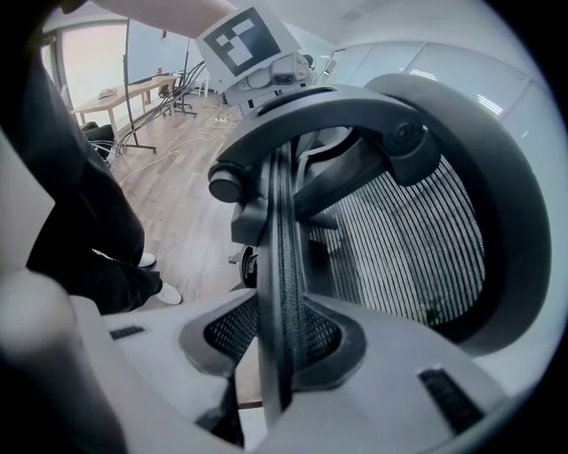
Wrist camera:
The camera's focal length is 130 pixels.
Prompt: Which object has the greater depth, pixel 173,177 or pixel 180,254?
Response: pixel 173,177

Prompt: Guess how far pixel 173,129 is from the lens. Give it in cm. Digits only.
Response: 142.4

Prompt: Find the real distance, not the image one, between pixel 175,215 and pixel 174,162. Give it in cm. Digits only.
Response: 72.7

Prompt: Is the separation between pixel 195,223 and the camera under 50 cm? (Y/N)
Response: N

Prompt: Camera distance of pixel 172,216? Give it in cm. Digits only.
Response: 95.1

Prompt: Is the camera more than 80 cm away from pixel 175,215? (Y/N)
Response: Y

